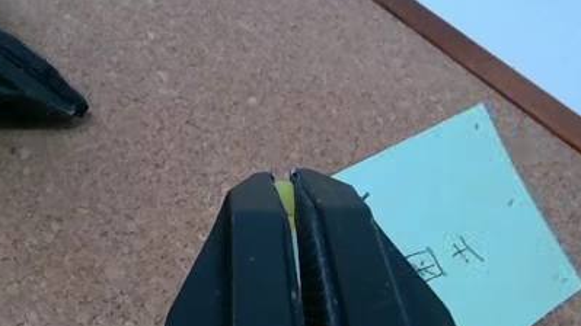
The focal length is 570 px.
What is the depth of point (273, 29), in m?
0.26
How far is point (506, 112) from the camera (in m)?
0.24
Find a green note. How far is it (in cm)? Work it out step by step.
Pixel: (465, 233)
Edges: (408, 139), (541, 319)
Size in the image = sqrt((541 - 408)^2 + (319 - 139)^2) = 224 px
True size: about 5.5 cm
Distance = focal length * true size / size in the image = 570 * 5.5 / 224 = 14.0 cm
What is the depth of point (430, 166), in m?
0.13
